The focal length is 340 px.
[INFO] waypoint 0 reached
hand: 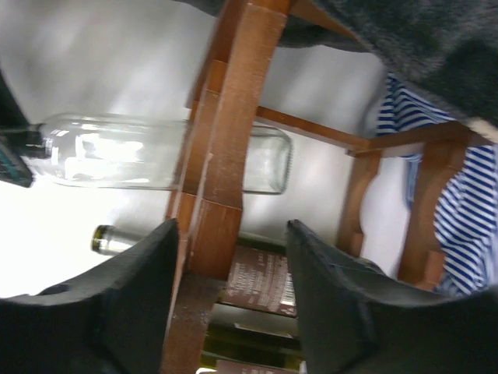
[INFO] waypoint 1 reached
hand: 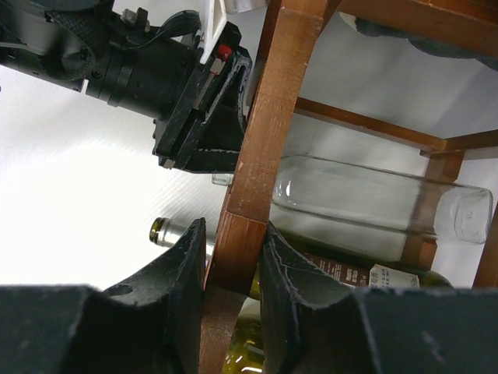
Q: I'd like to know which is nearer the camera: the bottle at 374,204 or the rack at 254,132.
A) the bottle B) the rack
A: B
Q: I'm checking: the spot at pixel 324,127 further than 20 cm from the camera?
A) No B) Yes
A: B
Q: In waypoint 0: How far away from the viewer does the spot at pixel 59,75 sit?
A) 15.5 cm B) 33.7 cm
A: B
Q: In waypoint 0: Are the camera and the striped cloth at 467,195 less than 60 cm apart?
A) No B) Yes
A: B
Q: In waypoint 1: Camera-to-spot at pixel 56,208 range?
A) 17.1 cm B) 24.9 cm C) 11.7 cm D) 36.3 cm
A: D
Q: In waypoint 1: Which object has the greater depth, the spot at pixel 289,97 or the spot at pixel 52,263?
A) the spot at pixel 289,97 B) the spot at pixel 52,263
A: B
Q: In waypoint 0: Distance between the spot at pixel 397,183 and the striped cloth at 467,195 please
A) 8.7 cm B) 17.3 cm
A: A
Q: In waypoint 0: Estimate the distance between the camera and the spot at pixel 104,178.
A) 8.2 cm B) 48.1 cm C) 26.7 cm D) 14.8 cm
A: C
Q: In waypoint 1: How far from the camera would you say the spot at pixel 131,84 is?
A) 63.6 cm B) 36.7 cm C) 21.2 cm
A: C
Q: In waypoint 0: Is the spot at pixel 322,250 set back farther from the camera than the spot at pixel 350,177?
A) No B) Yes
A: A
